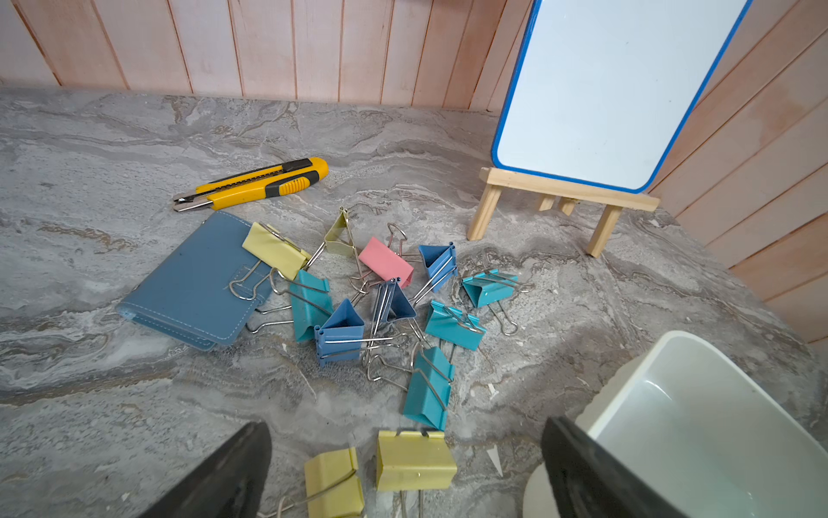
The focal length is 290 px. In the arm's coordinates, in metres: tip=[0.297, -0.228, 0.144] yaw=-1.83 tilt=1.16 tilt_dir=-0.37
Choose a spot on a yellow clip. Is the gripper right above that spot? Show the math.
Yellow clip: pixel (415, 461)
Where the gripper would land: (360, 472)
Error right in the image ≈ 0.034 m
Error up in the image ≈ 0.005 m
Image right, in the arm's axes = (cos(yaw), sin(yaw)) = (cos(-1.83), sin(-1.83)) = (-0.256, -0.967)
Image up, in the arm's axes = (-sin(yaw), cos(yaw)) = (0.967, -0.256)
Move = error right · image right + error up · image up = 0.034 · (-0.256, -0.967) + 0.005 · (0.967, -0.256) = (-0.004, -0.034) m
Goal = tip + move = (0.297, -0.228) + (-0.004, -0.034) = (0.293, -0.262) m
Length of the move = √((-0.004)² + (-0.034)²) = 0.034 m
Lined up (within 0.02 m)? 0.034 ≥ 0.02, so no
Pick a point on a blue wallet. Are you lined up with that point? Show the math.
Blue wallet: pixel (182, 301)
Where the gripper would land: (360, 472)
Error right in the image ≈ -0.138 m
Error up in the image ≈ 0.092 m
Image right, in the arm's axes = (cos(yaw), sin(yaw)) = (cos(-1.83), sin(-1.83)) = (-0.256, -0.967)
Image up, in the arm's axes = (-sin(yaw), cos(yaw)) = (0.967, -0.256)
Move = error right · image right + error up · image up = -0.138 · (-0.256, -0.967) + 0.092 · (0.967, -0.256) = (0.124, 0.110) m
Goal = tip + move = (0.297, -0.228) + (0.124, 0.110) = (0.421, -0.118) m
Length of the move = √(0.124² + 0.110²) = 0.166 m
Lined up (within 0.02 m)? 0.166 ≥ 0.02, so no
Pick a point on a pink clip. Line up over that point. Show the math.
Pink clip: pixel (381, 260)
Where the gripper would land: (360, 472)
Error right in the image ≈ 0.002 m
Error up in the image ≈ 0.153 m
Image right, in the arm's axes = (cos(yaw), sin(yaw)) = (cos(-1.83), sin(-1.83)) = (-0.256, -0.967)
Image up, in the arm's axes = (-sin(yaw), cos(yaw)) = (0.967, -0.256)
Move = error right · image right + error up · image up = 0.002 · (-0.256, -0.967) + 0.153 · (0.967, -0.256) = (0.147, -0.041) m
Goal = tip + move = (0.297, -0.228) + (0.147, -0.041) = (0.444, -0.269) m
Length of the move = √(0.147² + (-0.041)²) = 0.153 m
Lined up already (within 0.02 m)? 0.153 ≥ 0.02, so no
